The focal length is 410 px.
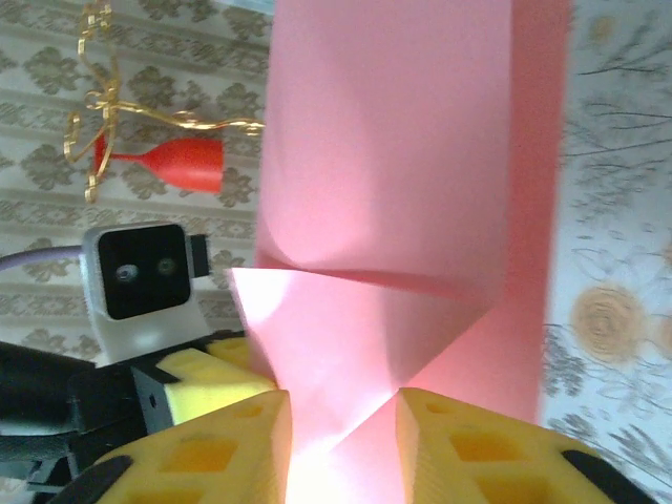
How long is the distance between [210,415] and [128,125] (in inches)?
26.17

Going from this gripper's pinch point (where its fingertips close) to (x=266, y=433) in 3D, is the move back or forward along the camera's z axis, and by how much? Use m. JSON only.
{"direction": "back", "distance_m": 0.023}

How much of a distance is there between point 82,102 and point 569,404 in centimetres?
73.1

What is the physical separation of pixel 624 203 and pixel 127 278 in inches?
9.80

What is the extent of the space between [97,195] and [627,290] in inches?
27.33

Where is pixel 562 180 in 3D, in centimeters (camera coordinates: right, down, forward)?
(13.5, -4.3, 24.6)

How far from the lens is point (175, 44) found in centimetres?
66.0

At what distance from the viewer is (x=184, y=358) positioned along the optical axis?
0.169 m

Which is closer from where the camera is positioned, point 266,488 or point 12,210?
point 266,488

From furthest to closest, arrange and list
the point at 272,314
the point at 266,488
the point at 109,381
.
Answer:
1. the point at 109,381
2. the point at 272,314
3. the point at 266,488

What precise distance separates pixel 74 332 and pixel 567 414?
677mm

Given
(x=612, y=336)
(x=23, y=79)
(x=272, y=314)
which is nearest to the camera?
(x=272, y=314)

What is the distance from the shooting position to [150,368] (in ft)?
0.523

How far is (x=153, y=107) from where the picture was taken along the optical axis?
0.657 m

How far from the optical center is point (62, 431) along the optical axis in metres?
0.213

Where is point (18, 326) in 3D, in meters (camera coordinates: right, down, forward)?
(-0.480, 0.111, 0.607)

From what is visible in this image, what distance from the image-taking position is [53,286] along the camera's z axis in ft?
2.030

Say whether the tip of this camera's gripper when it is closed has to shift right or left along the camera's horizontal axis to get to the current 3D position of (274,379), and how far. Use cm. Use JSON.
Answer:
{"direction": "left", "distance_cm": 2.3}

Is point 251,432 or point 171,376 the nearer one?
point 251,432

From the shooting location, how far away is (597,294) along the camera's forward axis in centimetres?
22.0

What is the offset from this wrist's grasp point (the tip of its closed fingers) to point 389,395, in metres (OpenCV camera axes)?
(0.013, 0.005, 0.023)

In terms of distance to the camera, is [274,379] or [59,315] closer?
[274,379]

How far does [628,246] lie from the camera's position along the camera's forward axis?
206mm

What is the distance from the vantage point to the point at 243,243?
72.1 cm

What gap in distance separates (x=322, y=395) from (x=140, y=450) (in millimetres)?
70

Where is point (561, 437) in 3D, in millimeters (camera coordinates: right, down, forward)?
(36, 30, 66)

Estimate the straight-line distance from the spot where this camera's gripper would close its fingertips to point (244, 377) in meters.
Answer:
0.062
